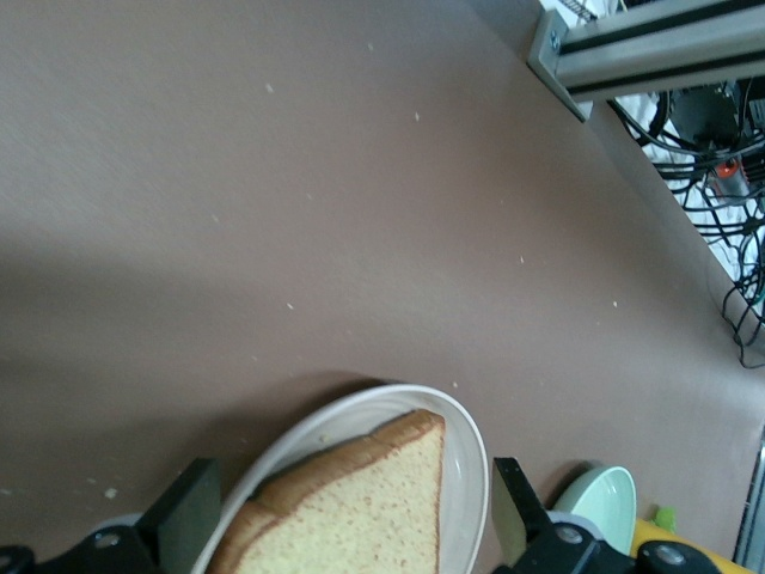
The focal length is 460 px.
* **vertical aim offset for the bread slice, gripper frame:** Down by 2 inches.
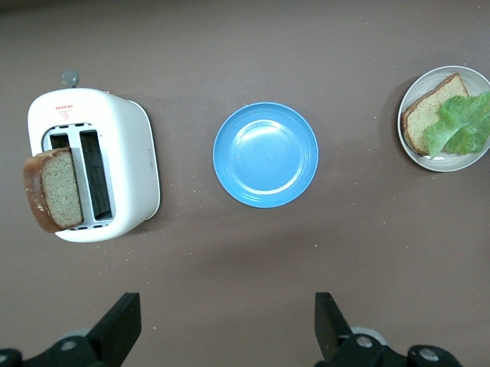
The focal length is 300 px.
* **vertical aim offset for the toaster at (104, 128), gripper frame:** Up by 5 inches.
